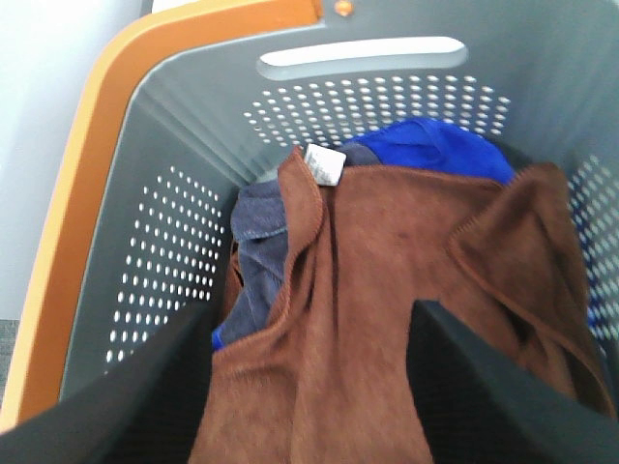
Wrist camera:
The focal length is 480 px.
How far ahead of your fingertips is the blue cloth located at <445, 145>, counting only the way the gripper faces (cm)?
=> Approx. 21.4 centimetres.
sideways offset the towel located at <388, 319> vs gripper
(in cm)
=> 4.8 centimetres right.
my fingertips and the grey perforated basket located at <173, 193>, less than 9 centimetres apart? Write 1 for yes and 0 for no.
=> 0
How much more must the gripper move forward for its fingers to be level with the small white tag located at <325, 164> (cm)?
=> Approx. 21.5 centimetres.
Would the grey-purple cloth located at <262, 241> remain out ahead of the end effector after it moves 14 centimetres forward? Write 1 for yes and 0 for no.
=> 1
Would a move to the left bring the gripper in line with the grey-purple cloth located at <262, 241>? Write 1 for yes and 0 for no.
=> 1
